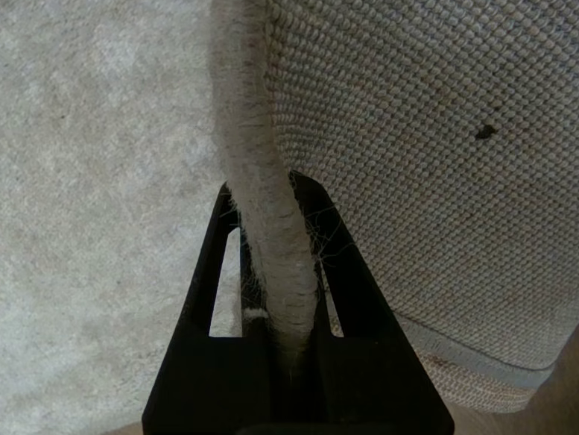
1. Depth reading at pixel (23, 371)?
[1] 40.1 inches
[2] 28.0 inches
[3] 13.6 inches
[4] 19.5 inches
3
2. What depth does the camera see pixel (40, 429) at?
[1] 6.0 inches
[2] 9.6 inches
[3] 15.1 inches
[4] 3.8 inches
3
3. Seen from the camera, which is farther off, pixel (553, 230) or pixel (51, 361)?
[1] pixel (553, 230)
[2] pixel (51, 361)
2
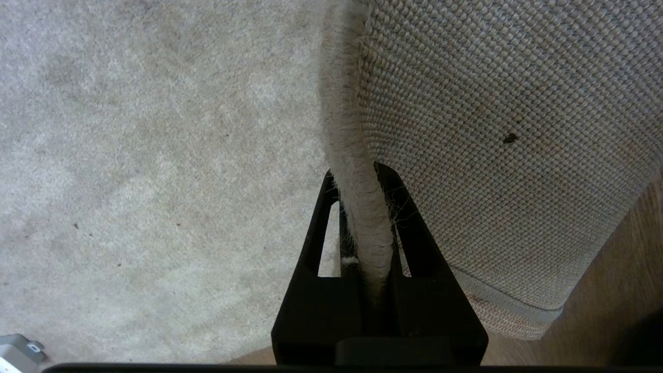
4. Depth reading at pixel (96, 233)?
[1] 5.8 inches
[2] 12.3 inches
2
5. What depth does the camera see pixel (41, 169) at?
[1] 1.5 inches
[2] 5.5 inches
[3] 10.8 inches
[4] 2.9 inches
3
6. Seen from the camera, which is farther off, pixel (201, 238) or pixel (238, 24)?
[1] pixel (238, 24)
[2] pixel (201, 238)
2
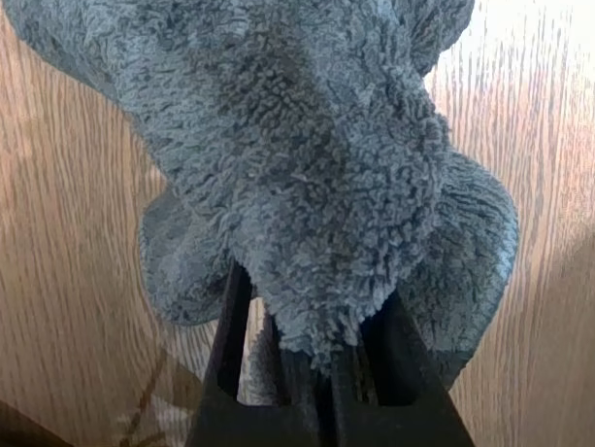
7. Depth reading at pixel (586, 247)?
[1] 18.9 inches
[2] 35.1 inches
1
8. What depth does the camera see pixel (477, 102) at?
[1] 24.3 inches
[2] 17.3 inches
2
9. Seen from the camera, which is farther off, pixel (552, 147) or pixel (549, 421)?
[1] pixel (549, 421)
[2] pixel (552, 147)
1
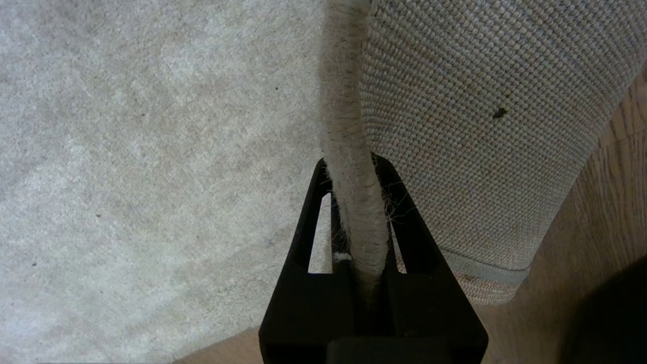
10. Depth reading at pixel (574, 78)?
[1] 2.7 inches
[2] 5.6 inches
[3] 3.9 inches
2
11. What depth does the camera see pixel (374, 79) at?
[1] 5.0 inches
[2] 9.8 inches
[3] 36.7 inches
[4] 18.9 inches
1
